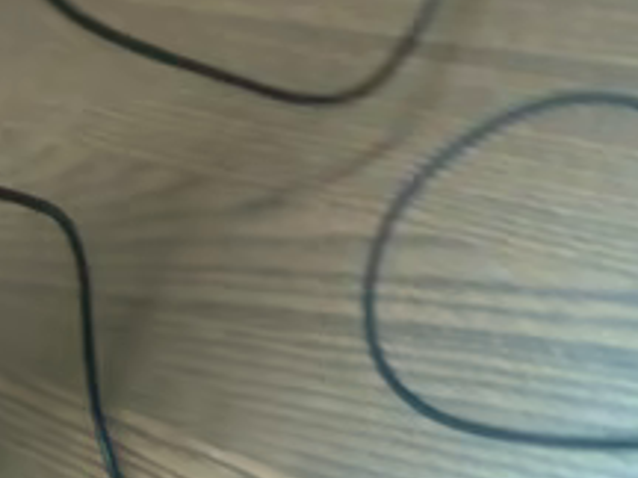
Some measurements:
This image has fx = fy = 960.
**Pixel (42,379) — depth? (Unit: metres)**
0.475m

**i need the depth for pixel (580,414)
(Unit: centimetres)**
37.6cm

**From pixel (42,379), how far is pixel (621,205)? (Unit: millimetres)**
286mm

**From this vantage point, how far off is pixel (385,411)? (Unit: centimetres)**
40.6cm

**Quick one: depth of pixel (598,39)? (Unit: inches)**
16.7in

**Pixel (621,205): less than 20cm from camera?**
no

